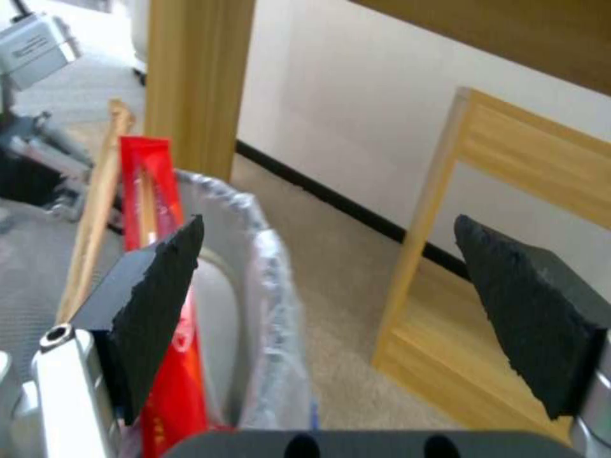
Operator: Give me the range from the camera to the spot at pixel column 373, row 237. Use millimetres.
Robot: Maybe 1239mm.
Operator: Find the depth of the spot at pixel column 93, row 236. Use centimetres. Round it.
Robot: The depth is 19cm.
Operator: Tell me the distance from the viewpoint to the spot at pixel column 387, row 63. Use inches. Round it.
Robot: Somewhere near 45in.
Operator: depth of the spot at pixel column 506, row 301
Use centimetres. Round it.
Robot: Somewhere near 9cm.
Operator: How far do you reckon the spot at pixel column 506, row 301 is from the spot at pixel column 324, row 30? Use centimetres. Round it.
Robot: That's roughly 125cm.
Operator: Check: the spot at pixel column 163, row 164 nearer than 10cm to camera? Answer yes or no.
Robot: No.
